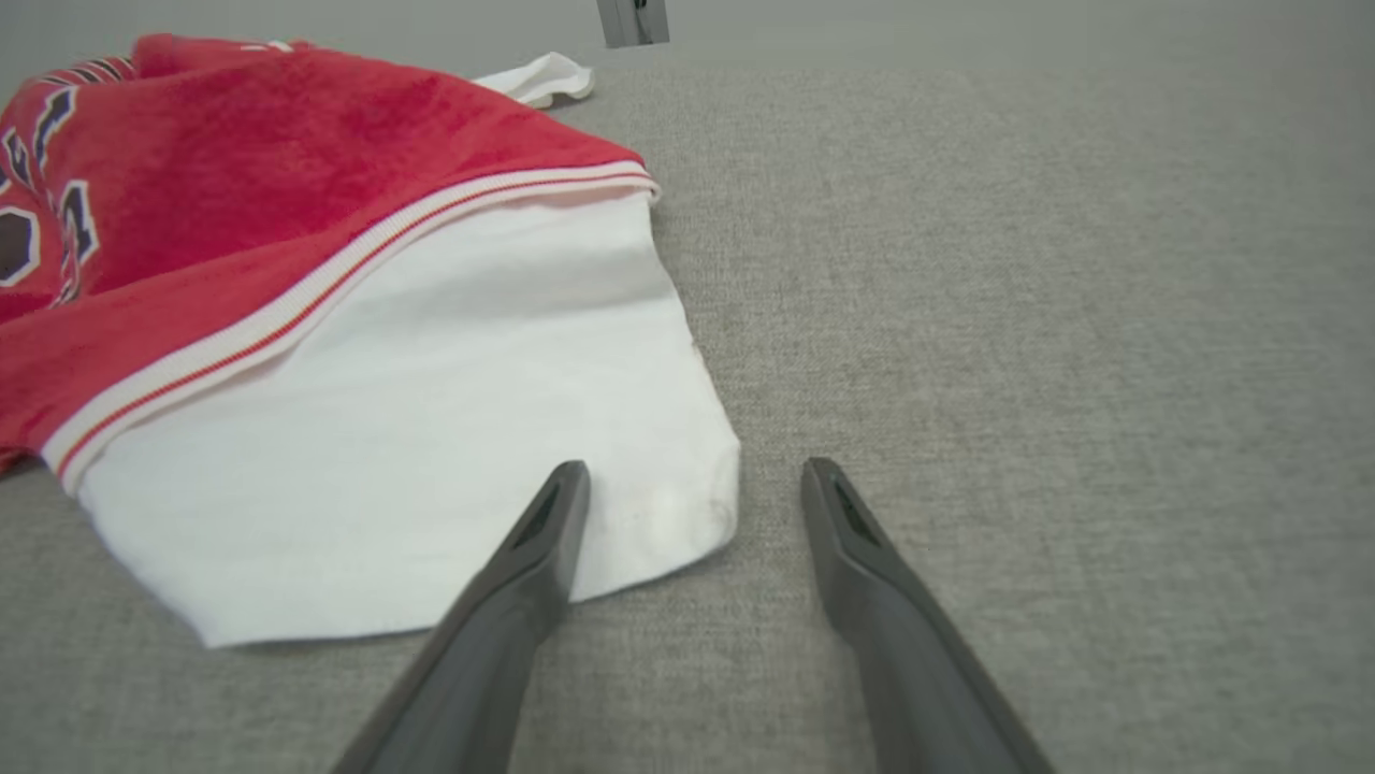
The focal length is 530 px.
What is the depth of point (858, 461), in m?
0.102
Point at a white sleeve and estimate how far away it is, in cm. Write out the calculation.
Position in the image: (430, 430)
Edges: (119, 558), (695, 348)
Size in the image = √((695 - 119)² + (558 - 348)²) = 613 px
Real size ≈ 12.2 cm
Depth = focal length × real size / size in the image = 530 × 12.2 / 613 = 10.5 cm
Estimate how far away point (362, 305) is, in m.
0.123
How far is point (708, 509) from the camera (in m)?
0.098
